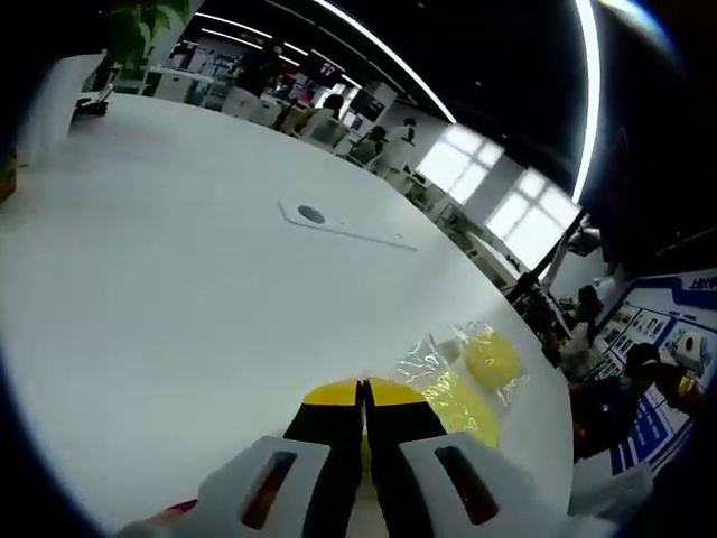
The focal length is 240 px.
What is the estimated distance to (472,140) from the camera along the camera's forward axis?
4621 mm

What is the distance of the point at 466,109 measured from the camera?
3836mm

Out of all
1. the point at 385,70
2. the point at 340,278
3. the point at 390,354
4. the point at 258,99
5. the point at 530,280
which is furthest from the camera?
the point at 385,70

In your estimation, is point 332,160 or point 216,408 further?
point 332,160

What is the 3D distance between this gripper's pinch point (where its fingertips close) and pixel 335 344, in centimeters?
5.0

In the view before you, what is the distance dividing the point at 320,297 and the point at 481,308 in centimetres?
38.5

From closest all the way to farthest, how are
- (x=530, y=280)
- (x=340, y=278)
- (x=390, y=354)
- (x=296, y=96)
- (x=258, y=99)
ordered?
(x=390, y=354) → (x=340, y=278) → (x=530, y=280) → (x=258, y=99) → (x=296, y=96)

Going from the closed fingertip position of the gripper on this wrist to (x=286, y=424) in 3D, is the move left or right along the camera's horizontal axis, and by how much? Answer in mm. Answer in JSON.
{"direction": "left", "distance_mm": 39}

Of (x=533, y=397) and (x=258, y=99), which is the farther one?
(x=258, y=99)

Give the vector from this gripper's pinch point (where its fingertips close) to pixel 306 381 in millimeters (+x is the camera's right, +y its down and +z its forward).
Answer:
(-32, 19, 7)

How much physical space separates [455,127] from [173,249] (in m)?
6.38

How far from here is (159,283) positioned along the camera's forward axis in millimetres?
112

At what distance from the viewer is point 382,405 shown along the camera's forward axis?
0.247ft

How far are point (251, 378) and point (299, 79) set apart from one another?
3.46m

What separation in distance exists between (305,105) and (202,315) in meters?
3.35

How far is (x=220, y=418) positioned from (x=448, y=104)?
19.237ft

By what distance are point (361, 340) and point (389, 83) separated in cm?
705.4

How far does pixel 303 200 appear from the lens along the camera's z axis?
34.5 cm

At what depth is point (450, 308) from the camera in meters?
0.35

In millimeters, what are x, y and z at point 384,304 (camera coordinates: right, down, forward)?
(24, 38, 254)

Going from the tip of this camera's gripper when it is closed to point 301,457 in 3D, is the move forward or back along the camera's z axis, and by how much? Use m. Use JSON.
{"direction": "back", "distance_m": 0.078}

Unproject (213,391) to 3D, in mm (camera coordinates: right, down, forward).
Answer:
(-77, 63, 92)

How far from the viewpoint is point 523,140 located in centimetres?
327.3

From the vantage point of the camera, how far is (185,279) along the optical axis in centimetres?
12.8

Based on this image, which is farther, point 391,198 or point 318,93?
point 318,93

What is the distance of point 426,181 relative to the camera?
191.96 inches

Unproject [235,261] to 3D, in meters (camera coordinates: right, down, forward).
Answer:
(-0.102, -0.006, 0.171)
